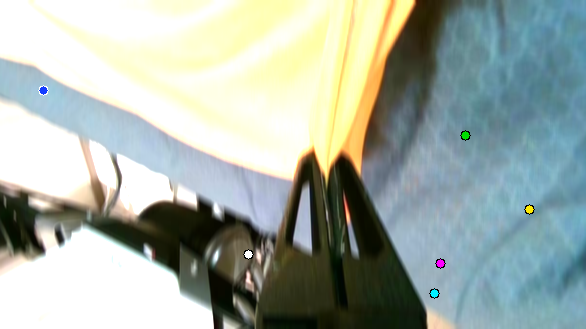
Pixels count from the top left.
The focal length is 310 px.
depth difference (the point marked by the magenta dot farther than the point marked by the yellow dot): 1.3 in
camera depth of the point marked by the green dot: 4.1 in
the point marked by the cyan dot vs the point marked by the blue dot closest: the point marked by the cyan dot
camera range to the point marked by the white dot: 20.5 in
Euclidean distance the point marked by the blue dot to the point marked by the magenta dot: 12.8 in
